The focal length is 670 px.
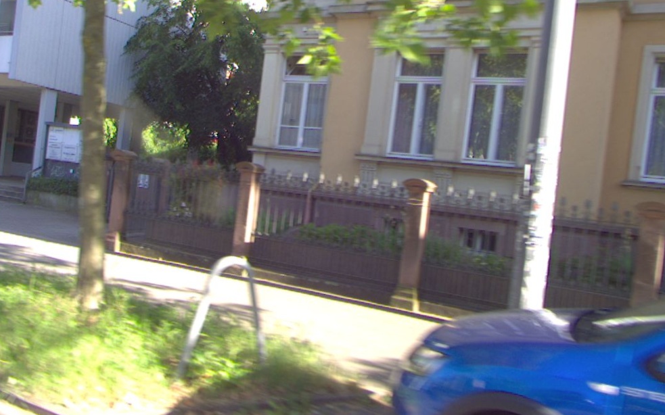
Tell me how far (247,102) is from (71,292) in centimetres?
2205

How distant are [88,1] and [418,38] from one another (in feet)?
10.5

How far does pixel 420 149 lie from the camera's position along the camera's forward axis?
1370cm

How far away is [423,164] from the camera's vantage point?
42.3 ft

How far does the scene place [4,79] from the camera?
2579 cm

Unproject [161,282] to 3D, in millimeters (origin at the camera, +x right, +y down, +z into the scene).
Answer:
(-2465, 1038, 9435)

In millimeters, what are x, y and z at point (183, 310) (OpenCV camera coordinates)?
(-1706, 1135, 7528)

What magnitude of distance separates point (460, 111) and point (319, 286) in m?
4.54

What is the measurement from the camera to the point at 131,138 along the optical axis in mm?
34253

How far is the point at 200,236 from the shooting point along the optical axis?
12.2 m

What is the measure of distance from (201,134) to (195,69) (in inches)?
97.5

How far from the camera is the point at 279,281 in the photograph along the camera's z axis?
35.3ft

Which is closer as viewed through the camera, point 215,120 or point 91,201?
point 91,201

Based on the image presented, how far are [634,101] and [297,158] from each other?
21.8ft

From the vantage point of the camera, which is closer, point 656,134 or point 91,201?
point 91,201

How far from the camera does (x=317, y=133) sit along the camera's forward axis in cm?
1484

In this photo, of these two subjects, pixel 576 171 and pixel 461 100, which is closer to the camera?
pixel 576 171

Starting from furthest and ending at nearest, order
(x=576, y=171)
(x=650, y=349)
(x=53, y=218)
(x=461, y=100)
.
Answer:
(x=53, y=218) > (x=461, y=100) > (x=576, y=171) > (x=650, y=349)

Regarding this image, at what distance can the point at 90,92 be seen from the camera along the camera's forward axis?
5.63 meters

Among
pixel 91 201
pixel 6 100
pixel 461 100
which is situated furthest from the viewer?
pixel 6 100

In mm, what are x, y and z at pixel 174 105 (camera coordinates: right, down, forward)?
(-6051, -3739, 25207)

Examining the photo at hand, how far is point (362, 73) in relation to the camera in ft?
45.2

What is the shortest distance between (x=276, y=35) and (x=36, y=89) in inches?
883
